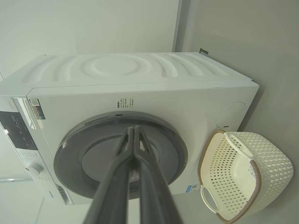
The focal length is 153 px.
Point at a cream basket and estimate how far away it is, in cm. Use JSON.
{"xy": [267, 168], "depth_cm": 37.4}
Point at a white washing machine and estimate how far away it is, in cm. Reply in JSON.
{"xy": [170, 96], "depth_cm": 43.3}
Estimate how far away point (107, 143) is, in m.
0.517
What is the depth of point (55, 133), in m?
0.457
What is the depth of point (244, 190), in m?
0.566
